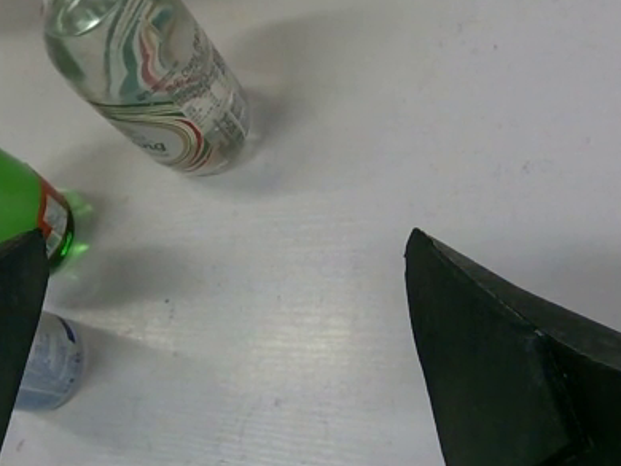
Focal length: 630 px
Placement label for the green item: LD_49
In three-dimensional space, how far apart are the can at (50, 358) and the point at (24, 183)?
Answer: About 0.093m.
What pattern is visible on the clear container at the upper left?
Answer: It bears curved, multicoloured stripes that include green and red.
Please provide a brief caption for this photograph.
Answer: Drink containers beside dark gripper fingers
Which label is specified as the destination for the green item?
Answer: The specified destination label is LD_49.
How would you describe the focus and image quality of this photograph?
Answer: Slightly soft and low-resolution
